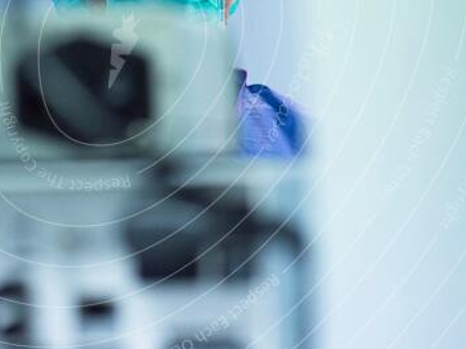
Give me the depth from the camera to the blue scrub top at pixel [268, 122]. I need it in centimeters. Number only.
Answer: 211.6
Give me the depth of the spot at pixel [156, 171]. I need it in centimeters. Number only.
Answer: 213.8
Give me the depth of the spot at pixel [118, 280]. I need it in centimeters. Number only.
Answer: 215.1
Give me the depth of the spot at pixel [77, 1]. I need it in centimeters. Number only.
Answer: 213.9
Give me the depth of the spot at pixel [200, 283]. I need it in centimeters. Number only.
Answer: 213.7
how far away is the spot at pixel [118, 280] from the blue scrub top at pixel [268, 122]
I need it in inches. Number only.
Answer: 9.7
